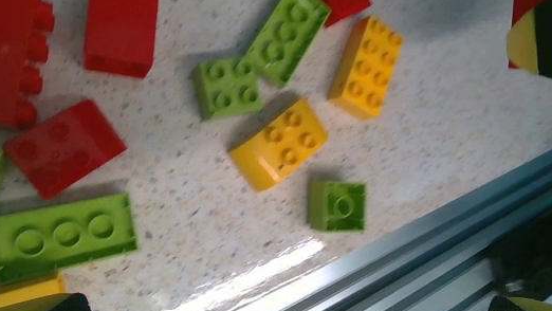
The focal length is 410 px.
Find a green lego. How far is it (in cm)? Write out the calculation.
Position in the image: (299, 15)
Edges: (268, 21), (308, 46)
Span in the image = sqrt((308 - 268)**2 + (46 - 21)**2) = 47 px
True span ~ 3.0 cm
Distance = focal length * true span / span in the image = 410 * 3.0 / 47 = 26.2 cm
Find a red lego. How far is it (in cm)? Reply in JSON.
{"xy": [15, 20], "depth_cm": 17.8}
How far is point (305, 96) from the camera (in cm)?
27.5
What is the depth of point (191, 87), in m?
0.242
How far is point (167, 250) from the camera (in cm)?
23.3
